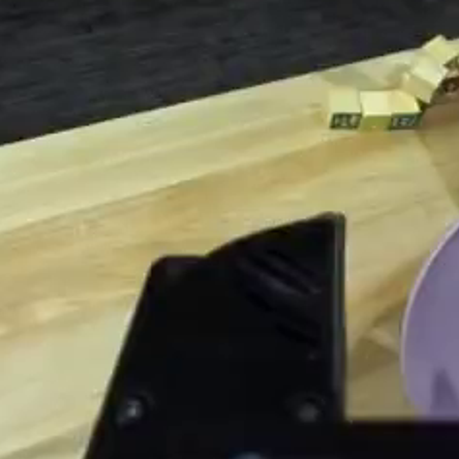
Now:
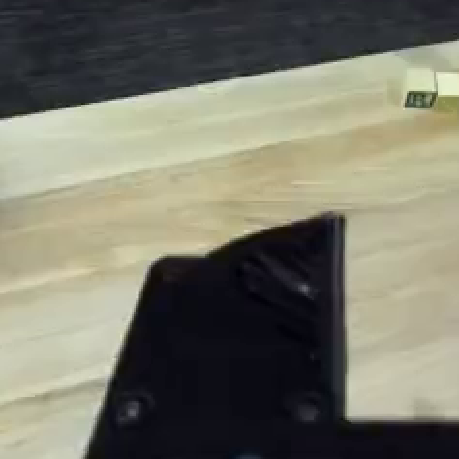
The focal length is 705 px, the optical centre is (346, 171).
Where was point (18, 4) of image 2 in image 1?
out of view
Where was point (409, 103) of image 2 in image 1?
[335, 125]
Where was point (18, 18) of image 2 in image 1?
out of view
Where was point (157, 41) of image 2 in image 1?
[62, 65]
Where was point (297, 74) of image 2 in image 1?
[216, 101]
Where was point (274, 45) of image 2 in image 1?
[187, 63]
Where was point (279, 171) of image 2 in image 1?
[205, 205]
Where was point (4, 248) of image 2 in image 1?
out of view
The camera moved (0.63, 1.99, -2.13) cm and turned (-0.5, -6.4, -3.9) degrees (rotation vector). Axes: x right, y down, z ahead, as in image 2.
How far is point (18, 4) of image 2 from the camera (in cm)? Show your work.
Match in image 1: out of view, so can't triangulate
Depth ~ 186.4 cm
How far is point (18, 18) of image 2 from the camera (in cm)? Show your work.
Match in image 1: out of view, so can't triangulate
Depth ~ 184.2 cm
